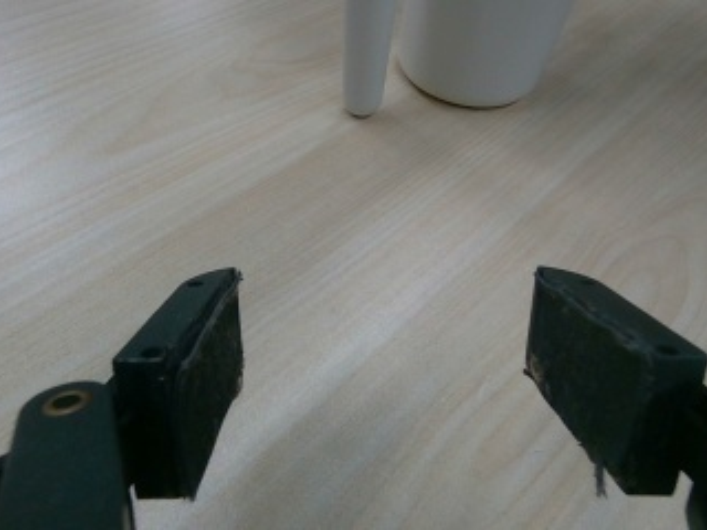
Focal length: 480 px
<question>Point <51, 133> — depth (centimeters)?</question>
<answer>19.3 centimeters.</answer>
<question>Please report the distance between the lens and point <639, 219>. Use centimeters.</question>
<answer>19.0 centimeters.</answer>
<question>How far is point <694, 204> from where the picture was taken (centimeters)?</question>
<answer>19.8 centimeters.</answer>
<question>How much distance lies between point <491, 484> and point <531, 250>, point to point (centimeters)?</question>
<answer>8.5 centimeters.</answer>
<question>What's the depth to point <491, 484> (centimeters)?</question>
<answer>12.7 centimeters.</answer>
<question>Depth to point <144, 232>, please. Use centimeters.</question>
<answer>16.7 centimeters.</answer>
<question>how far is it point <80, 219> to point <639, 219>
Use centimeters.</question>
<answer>21.1 centimeters.</answer>
